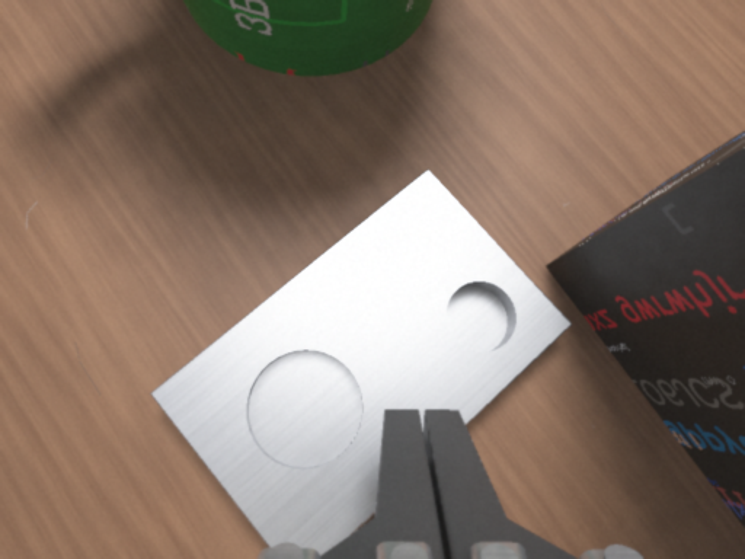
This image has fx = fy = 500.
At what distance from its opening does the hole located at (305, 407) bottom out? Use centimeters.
0.3 cm.
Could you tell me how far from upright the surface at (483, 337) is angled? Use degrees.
90 deg.
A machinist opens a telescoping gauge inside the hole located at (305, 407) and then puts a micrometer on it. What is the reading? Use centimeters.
3.0 cm.
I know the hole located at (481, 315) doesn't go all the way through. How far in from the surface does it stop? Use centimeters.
0.8 cm.
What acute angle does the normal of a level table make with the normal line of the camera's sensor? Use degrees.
13 deg.
